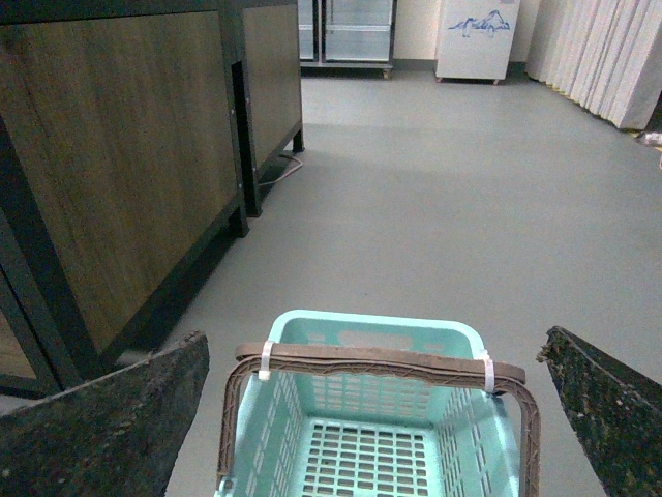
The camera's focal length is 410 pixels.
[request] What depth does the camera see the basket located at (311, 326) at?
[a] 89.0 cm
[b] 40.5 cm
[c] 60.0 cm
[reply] [c]
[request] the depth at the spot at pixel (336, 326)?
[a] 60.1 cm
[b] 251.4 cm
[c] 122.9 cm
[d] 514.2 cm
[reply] [a]
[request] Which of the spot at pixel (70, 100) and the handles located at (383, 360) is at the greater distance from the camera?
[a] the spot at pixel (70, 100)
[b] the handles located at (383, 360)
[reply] [a]
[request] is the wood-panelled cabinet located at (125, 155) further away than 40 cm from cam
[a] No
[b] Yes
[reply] [b]
